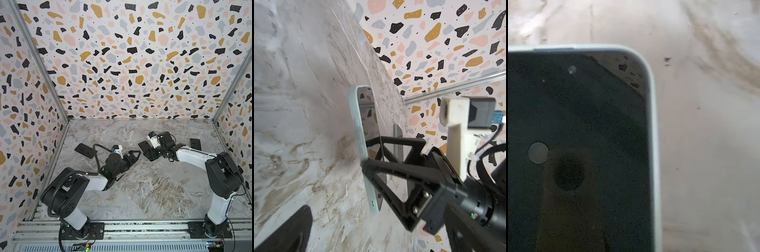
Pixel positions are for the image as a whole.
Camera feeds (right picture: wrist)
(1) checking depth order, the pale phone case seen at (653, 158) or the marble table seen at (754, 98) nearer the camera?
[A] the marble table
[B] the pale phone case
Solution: B
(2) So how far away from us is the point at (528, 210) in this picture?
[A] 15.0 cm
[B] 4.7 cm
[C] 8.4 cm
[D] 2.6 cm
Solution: C
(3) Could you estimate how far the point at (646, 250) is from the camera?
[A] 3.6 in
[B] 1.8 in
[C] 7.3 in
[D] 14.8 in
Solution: A
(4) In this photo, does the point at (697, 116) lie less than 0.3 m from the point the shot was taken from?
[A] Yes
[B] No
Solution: A
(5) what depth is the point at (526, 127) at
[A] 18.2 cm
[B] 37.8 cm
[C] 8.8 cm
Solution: C
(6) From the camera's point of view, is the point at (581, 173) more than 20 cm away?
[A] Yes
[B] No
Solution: B
